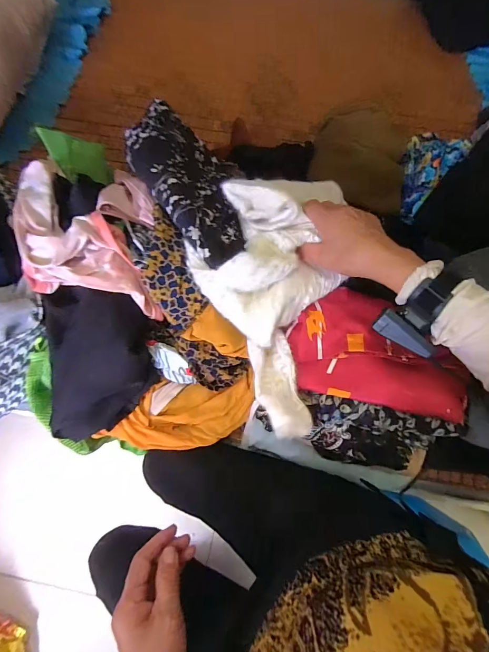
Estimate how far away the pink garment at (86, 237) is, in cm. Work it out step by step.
Edges: (24, 168), (162, 319)
Physical span ≈ 25.7 cm
Span in the image = √((162 − 24)² + (319 − 168)²) = 205 px
Focal length ≈ 350 px
Depth = focal length × physical span / span in the image = 350 × 25.7 / 205 = 43.9 cm
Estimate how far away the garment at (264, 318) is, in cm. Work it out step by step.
Edges: (278, 180), (278, 437)
Physical span ≈ 32.2 cm
Span in the image = 437 − 180 = 257 px
Depth = focal length × physical span / span in the image = 350 × 32.2 / 257 = 43.9 cm
